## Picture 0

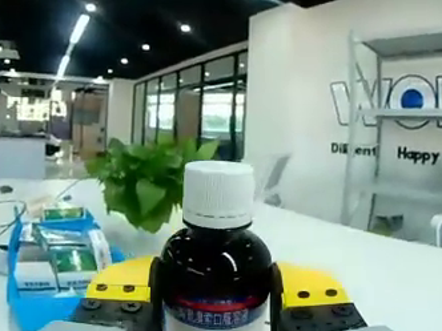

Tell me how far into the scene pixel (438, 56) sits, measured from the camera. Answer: 1.69 m.
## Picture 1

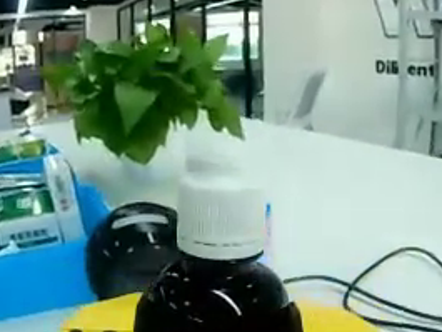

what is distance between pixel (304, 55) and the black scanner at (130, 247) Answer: 2.89 m.
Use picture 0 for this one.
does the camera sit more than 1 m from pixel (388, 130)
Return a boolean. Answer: True
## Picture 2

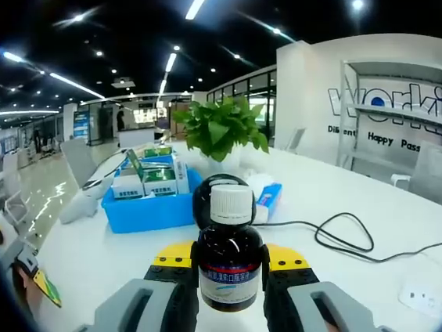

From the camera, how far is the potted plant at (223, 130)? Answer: 0.52 m.
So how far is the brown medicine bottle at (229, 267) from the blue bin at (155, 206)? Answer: 0.25 m.
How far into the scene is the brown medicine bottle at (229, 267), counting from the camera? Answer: 0.08 m.
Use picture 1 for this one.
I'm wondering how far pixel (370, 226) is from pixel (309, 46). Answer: 2.59 m.
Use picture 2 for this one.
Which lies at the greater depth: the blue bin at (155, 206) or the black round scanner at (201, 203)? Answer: The blue bin.
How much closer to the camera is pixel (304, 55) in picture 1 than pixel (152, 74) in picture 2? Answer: 1.88 m.
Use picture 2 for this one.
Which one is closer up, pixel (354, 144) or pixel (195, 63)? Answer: Pixel (354, 144).
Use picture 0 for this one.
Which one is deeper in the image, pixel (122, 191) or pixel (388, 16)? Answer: Pixel (388, 16).
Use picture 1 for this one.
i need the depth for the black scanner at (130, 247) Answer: 0.23 m.
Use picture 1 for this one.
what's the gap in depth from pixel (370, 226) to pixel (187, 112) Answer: 0.14 m.
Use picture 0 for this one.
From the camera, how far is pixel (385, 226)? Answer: 2.13 m.
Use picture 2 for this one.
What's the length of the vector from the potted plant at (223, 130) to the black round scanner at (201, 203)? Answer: 0.35 m.
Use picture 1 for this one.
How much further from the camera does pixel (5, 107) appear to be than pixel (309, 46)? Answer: 1.24 m.
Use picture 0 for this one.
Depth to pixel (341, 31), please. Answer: 2.46 m.
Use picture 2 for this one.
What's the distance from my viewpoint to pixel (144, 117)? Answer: 5.80 m.
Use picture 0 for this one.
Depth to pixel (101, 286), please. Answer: 0.08 m.
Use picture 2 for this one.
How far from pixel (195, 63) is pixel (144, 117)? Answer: 3.04 m.
